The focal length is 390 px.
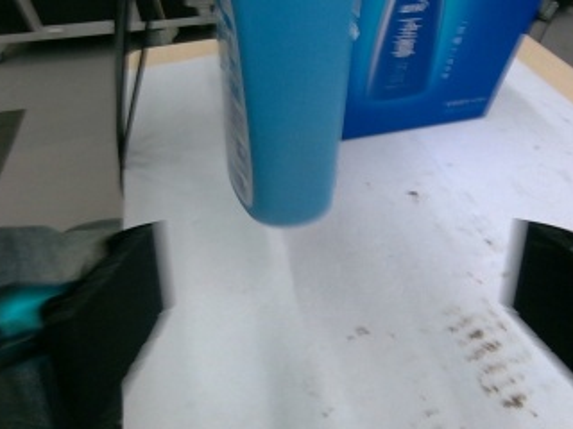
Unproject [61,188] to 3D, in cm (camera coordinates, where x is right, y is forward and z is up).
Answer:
(-74.6, 130.4, 8.7)

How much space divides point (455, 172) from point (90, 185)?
1250 millimetres

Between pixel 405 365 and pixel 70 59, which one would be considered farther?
pixel 70 59

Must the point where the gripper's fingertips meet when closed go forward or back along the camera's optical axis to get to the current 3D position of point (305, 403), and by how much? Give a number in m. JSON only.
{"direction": "forward", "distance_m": 0.133}

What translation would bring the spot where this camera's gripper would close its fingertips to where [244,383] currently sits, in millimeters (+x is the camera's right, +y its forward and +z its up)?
(-38, 141, -104)

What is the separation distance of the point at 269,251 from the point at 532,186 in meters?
0.254

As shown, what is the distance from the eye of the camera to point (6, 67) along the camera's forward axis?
1798 millimetres

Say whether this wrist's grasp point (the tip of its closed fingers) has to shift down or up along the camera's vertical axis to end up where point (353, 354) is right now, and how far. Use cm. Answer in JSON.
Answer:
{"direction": "down", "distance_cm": 8.9}

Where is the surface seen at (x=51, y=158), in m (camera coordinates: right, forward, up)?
(-0.841, 1.402, 0.202)

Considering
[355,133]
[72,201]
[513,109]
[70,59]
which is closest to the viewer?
[355,133]

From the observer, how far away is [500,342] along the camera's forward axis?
266 mm

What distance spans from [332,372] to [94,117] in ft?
5.229

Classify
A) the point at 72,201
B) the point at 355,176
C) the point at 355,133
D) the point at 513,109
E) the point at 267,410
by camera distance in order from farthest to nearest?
1. the point at 72,201
2. the point at 513,109
3. the point at 355,133
4. the point at 355,176
5. the point at 267,410

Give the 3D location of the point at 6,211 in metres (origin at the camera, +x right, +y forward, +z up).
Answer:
(-0.887, 1.244, 0.009)

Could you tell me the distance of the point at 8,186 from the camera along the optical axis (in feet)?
4.319

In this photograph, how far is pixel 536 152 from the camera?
38.9 cm

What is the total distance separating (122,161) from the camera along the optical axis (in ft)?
1.282

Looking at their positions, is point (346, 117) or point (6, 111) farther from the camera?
point (6, 111)

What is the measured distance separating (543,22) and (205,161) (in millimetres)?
2345

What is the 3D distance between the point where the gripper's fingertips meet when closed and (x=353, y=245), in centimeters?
21.3

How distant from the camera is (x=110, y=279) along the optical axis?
0.251 feet

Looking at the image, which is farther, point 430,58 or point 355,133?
point 355,133

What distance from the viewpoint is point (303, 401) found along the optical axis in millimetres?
245

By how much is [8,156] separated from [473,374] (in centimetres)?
164.4

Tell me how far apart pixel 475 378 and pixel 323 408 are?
102 millimetres

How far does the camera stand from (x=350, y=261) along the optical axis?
31.0 cm

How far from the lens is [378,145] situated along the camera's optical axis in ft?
1.307
